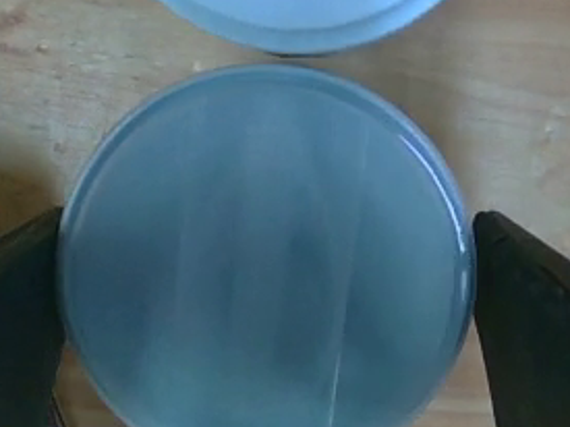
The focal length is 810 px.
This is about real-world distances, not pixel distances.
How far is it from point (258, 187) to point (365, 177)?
0.057 ft

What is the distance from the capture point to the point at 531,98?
0.191 metres

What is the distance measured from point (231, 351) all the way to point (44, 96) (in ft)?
0.320

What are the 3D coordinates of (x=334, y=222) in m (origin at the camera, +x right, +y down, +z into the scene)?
(0.008, 0.001, 0.130)

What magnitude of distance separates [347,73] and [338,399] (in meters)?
0.088

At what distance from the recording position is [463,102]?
19.3 centimetres

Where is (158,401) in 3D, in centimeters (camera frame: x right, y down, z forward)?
(-2.0, 3.0, 13.6)

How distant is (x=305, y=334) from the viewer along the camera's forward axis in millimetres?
132

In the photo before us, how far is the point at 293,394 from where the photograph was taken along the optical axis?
134mm

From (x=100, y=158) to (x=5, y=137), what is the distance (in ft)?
0.266

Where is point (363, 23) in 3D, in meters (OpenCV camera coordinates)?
(0.012, -0.029, 0.119)

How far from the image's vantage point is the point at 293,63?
0.635ft

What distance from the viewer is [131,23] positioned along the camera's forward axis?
19.5 cm

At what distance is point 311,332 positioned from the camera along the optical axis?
132mm

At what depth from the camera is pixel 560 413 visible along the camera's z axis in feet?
0.334

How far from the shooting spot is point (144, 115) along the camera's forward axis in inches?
5.13

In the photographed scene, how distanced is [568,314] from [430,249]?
34 mm

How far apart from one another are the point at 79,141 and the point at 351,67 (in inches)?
2.74
